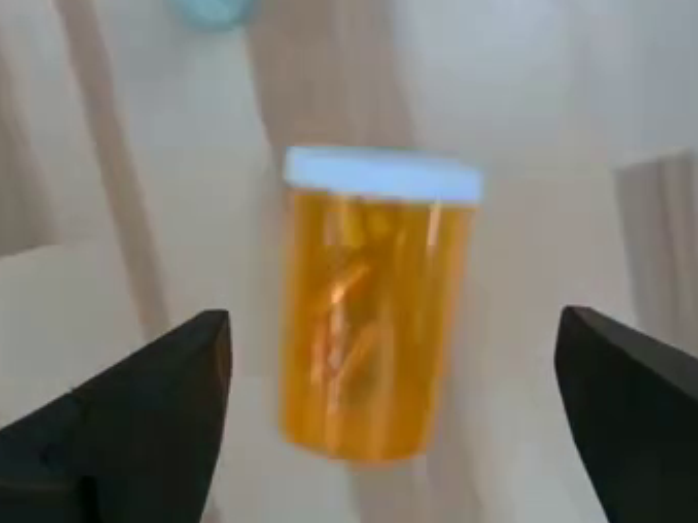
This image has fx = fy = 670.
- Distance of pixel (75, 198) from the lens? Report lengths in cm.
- Depth: 17.1 cm.
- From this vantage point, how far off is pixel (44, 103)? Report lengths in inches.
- It's 6.5 in away.
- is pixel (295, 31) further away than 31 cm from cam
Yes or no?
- No
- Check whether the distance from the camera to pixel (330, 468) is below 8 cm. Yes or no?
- No
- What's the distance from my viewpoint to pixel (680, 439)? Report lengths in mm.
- Around 76 mm.
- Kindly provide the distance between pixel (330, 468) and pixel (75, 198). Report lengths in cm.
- My estimate is 10.2 cm.
